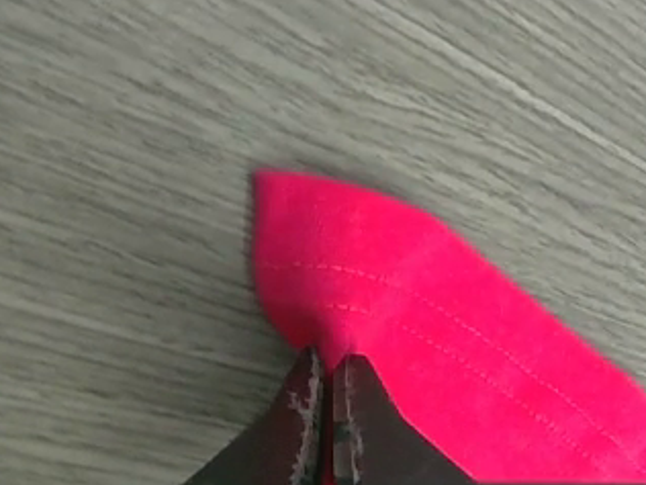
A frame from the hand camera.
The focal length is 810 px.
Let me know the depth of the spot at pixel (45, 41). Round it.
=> The camera is 5 in from the spot at pixel (45, 41).
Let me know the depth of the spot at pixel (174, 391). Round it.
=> The camera is 6 in from the spot at pixel (174, 391).
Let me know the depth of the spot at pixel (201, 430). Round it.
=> The camera is 6 in from the spot at pixel (201, 430).
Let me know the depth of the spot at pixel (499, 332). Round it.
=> The camera is 7 in from the spot at pixel (499, 332).
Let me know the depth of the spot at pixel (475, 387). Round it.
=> The camera is 7 in from the spot at pixel (475, 387).
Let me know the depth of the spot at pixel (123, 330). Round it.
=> The camera is 5 in from the spot at pixel (123, 330).
